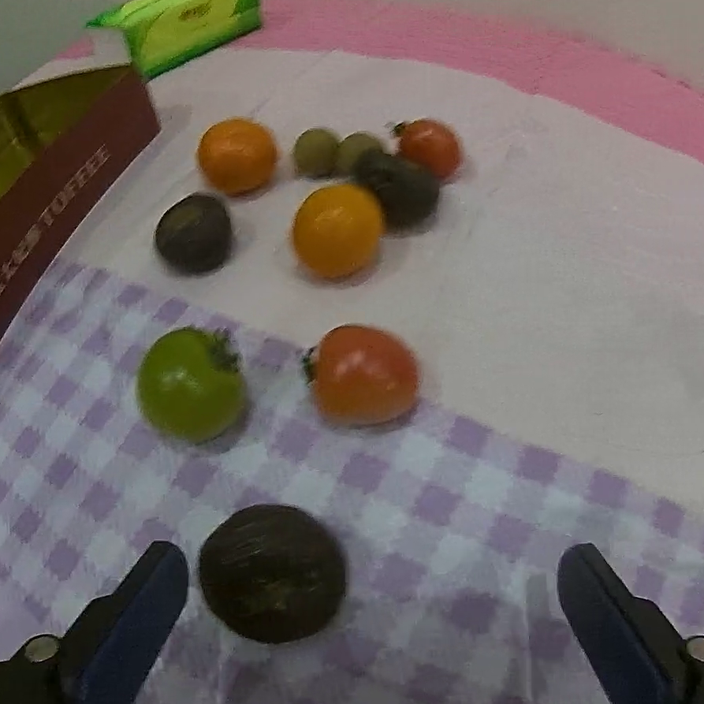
Prompt: Point to the green tomato, then give the depth in centimeters.
Response: column 191, row 385, 14.4 centimetres

Prompt: At which pixel can you see a red tomato, and how far away, in centimeters?
Response: column 366, row 375, 14.8 centimetres

Prompt: Point to the tray.
Response: column 47, row 224

Prompt: Where along the depth axis is the dark round fruit at column 273, row 594, counting from the camera?
Response: 12.1 centimetres

